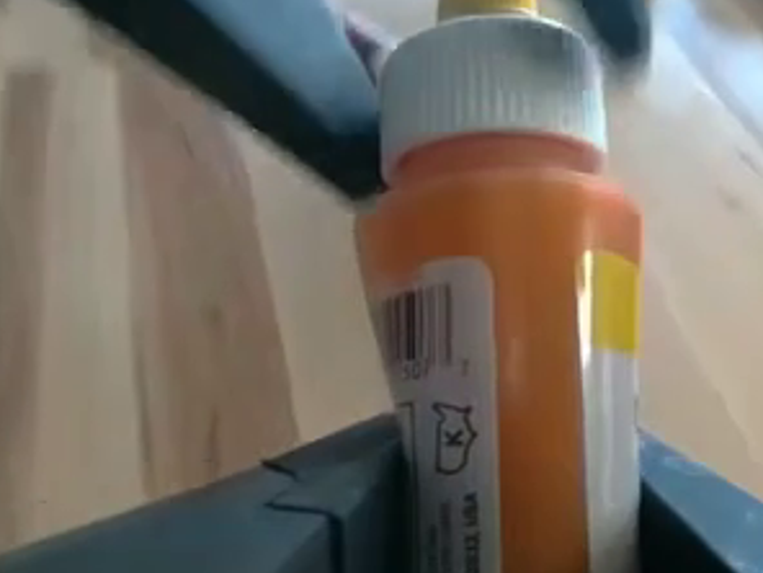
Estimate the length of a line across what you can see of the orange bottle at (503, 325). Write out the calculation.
Real span: about 2.8 cm
Endpoints: (374, 328), (639, 323)
Apparent span = sqrt((639 - 374)^2 + (328 - 323)^2) = 265 px
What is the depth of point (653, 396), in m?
0.268
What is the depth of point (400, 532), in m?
0.084
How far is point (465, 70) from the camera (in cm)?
8.9
